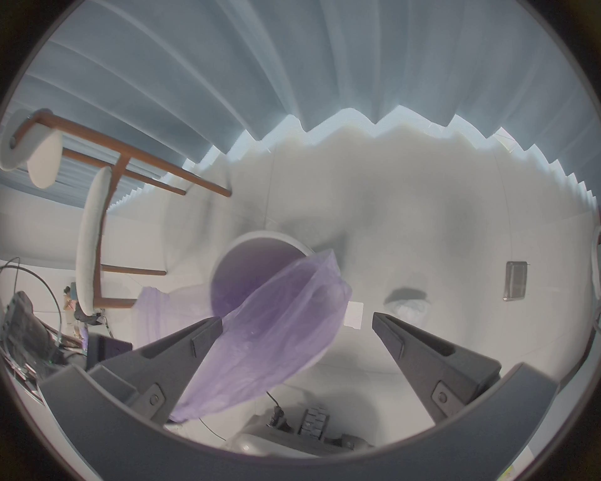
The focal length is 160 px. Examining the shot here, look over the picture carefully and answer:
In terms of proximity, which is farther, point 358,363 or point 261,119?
point 261,119

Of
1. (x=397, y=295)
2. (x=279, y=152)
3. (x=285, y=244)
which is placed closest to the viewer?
(x=285, y=244)

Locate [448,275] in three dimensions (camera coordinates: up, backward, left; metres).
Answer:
(-0.089, -0.319, -0.378)

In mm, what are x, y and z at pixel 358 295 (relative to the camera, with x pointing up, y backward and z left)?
(-142, -398, -153)

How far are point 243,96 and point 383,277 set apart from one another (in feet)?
2.086

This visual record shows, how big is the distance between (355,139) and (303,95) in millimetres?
204

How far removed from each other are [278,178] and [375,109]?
0.367 m

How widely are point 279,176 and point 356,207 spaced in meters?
0.272

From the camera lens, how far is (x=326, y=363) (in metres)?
0.400

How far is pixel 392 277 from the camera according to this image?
0.373 meters

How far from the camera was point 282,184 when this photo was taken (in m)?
0.514

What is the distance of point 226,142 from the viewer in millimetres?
563

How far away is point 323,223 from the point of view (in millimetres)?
452

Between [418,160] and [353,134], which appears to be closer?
[418,160]

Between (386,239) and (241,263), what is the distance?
35.1 centimetres

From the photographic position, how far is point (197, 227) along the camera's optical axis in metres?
0.642

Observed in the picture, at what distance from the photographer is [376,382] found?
0.343 m

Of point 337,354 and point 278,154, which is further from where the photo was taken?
point 278,154

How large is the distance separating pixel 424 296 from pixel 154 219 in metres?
1.362

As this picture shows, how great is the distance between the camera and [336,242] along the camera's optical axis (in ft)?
1.423

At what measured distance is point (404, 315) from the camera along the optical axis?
306mm

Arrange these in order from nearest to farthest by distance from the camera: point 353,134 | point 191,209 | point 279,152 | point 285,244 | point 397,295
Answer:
point 285,244 < point 397,295 < point 353,134 < point 279,152 < point 191,209

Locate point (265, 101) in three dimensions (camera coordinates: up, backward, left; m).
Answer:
(0.443, -0.415, 0.109)
